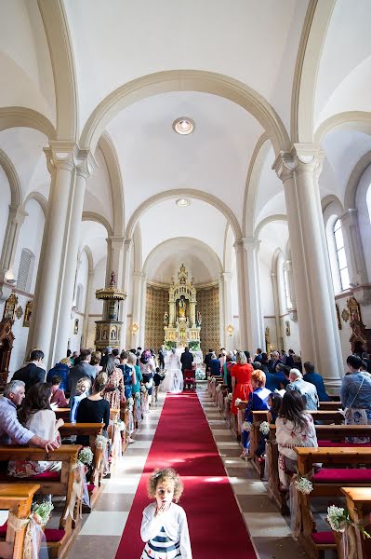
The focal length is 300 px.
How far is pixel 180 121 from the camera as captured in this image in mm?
10484

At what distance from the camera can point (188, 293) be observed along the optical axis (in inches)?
851

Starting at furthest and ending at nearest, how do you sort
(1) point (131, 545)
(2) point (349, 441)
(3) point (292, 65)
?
1. (3) point (292, 65)
2. (2) point (349, 441)
3. (1) point (131, 545)

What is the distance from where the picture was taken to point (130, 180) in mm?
12305

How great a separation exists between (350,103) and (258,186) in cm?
422

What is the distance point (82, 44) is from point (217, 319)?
16605 millimetres

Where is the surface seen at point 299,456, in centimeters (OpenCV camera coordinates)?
(90, 139, 236)

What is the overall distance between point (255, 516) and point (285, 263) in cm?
1650

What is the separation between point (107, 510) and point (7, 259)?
10.0 meters

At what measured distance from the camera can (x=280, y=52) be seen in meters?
6.96

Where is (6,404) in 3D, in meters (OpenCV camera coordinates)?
(-1.44, 1.00, 2.41)

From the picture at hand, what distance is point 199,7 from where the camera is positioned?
6508 mm

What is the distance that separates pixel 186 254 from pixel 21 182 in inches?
526

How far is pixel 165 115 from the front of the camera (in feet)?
33.6

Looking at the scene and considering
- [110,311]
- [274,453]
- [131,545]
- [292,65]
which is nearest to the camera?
[131,545]

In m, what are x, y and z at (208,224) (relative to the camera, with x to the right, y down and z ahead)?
(1.39, -3.26, 18.02)

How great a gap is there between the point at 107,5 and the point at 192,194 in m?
7.81

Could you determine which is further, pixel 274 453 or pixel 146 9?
pixel 146 9

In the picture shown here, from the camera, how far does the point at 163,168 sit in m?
12.5

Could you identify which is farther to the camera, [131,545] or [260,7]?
[260,7]

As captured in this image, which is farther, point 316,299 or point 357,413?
point 316,299

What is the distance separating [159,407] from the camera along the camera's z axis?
837 cm

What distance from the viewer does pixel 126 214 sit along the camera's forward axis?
1284 centimetres
